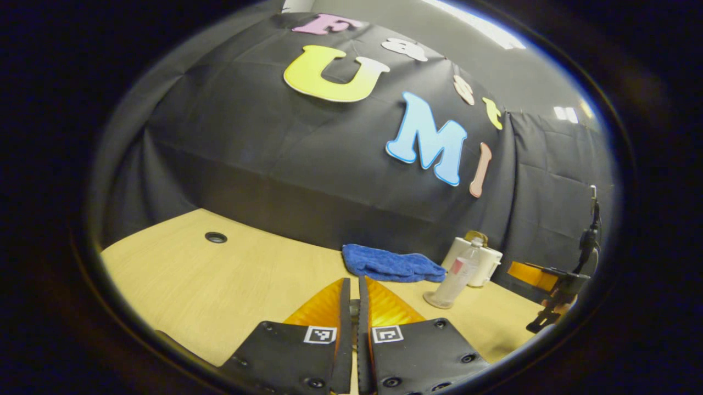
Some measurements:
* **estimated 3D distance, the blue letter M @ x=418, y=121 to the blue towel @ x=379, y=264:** 57.7 cm
